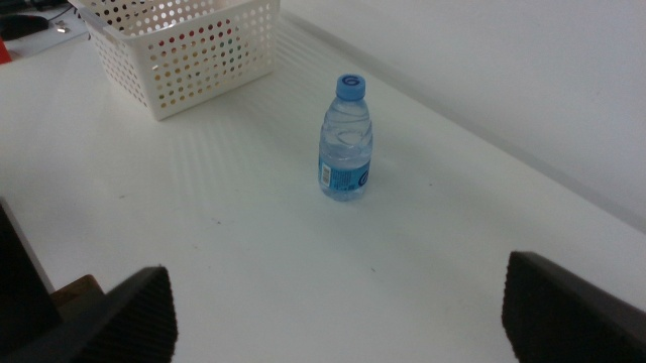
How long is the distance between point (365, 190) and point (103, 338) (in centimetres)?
52.5

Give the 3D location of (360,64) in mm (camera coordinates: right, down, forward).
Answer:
(88, -235, 894)

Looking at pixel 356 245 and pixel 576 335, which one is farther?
pixel 356 245

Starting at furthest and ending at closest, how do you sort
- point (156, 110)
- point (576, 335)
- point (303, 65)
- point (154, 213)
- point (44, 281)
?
point (303, 65) → point (156, 110) → point (154, 213) → point (44, 281) → point (576, 335)

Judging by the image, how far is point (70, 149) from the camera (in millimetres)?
660

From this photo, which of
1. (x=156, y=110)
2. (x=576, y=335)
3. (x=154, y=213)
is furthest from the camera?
(x=156, y=110)

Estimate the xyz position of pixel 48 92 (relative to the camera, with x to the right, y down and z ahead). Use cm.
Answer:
(-44.3, -15.2, 76.0)

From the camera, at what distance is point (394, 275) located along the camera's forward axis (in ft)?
1.678

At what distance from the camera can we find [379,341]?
1.493ft

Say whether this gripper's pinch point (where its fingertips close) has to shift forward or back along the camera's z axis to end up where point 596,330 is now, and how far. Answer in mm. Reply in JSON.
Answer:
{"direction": "back", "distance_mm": 36}

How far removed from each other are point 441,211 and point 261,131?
0.290 metres

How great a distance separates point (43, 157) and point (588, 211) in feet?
2.430

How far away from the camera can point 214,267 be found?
51.7 cm

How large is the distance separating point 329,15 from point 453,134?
0.392 metres

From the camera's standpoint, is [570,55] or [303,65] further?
[303,65]

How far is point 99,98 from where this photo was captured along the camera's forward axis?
2.462 feet

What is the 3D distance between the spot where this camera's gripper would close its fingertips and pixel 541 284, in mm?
47

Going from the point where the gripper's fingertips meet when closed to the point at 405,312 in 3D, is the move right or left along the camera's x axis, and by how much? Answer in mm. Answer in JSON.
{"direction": "right", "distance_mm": 87}

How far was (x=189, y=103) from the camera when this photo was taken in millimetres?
735

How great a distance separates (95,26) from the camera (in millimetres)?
645

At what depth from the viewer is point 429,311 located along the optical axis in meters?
0.482

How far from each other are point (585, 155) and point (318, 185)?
378 mm

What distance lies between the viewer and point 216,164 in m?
0.641

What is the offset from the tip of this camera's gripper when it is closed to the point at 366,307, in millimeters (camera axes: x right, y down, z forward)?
(47, 98, 363)

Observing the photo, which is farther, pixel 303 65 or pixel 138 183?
pixel 303 65

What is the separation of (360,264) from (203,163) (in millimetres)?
270

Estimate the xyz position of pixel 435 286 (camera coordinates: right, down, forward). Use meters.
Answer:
(0.132, 0.114, 0.503)
